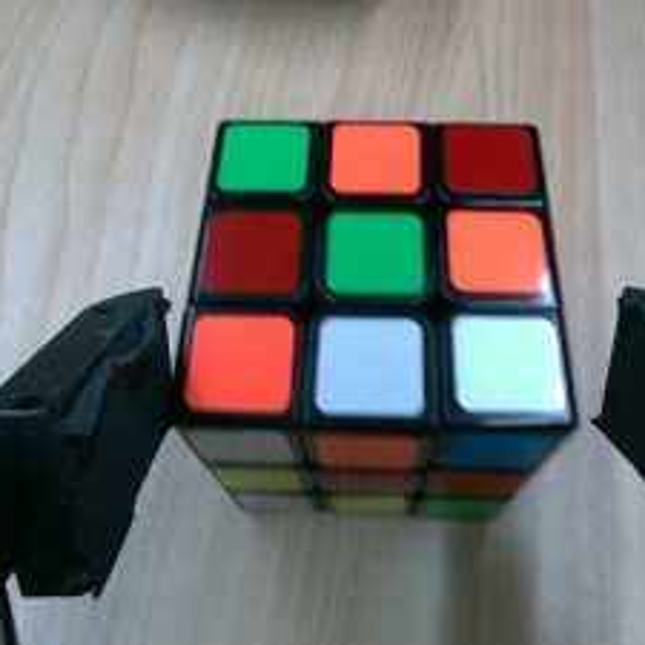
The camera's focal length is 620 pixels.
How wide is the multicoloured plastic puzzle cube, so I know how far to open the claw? roughly 4.8 centimeters
